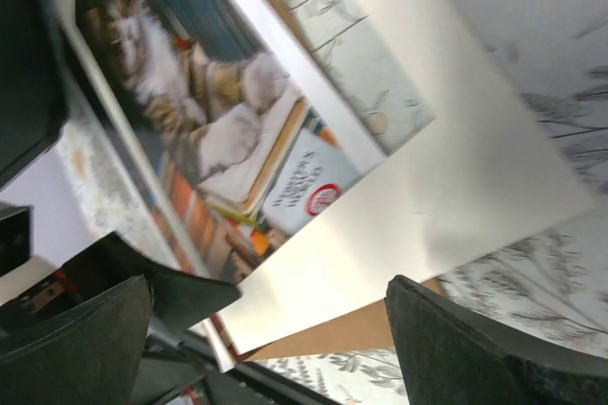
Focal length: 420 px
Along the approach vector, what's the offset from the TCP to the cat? Approx. 15.3 centimeters.
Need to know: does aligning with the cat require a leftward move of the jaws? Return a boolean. True
